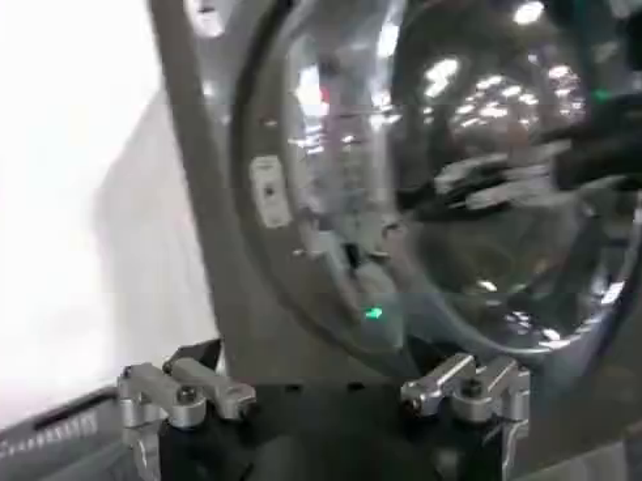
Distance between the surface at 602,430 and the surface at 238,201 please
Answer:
Around 60.4 cm.
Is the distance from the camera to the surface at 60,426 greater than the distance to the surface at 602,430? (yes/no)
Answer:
Yes.
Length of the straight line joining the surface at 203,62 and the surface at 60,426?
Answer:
Around 78.6 cm.
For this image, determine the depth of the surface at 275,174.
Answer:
Around 51.9 cm.
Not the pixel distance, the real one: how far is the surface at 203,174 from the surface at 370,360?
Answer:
Around 30.9 cm.
